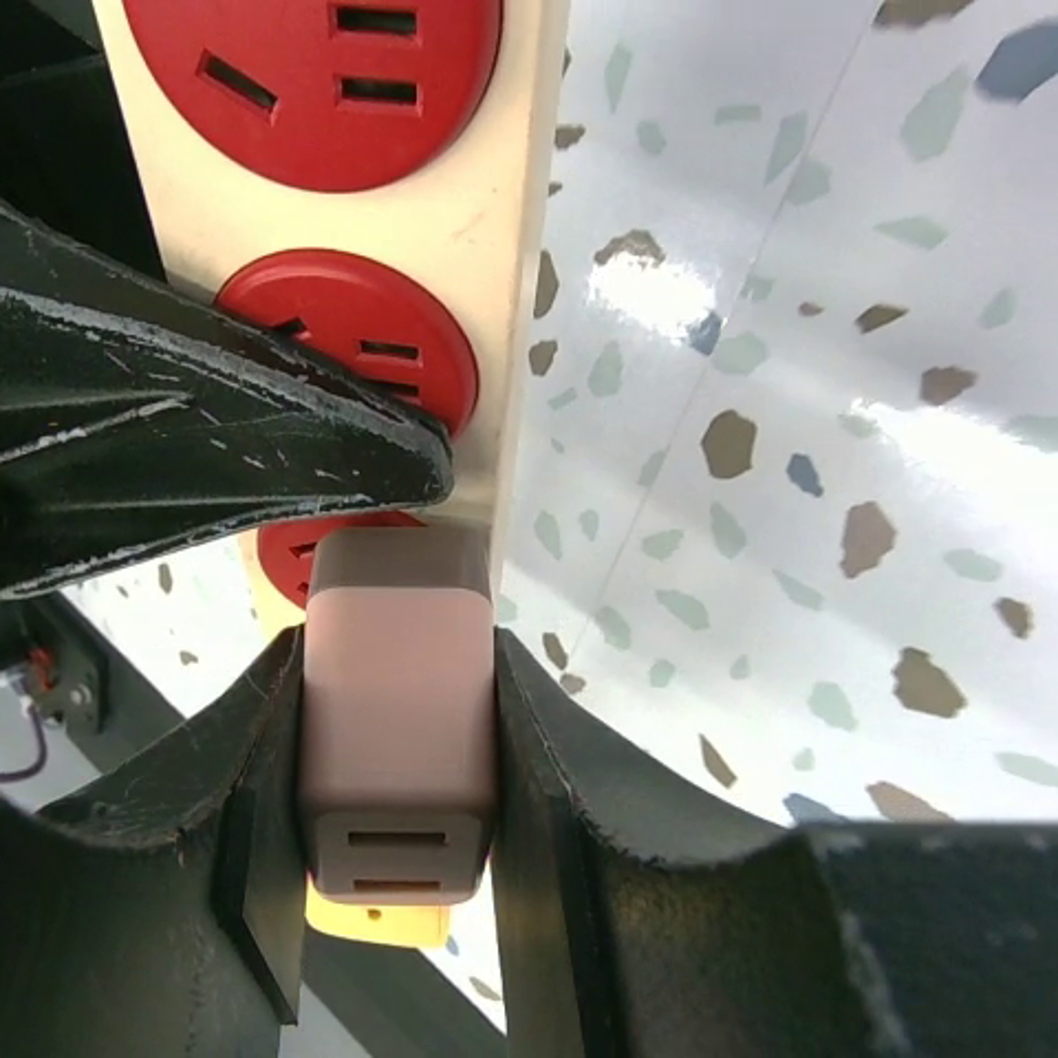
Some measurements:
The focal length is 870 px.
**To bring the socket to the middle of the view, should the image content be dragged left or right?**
right

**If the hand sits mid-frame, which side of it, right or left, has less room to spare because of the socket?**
left

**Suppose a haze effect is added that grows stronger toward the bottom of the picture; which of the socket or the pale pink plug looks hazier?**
the pale pink plug

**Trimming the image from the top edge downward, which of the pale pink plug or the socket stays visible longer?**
the pale pink plug

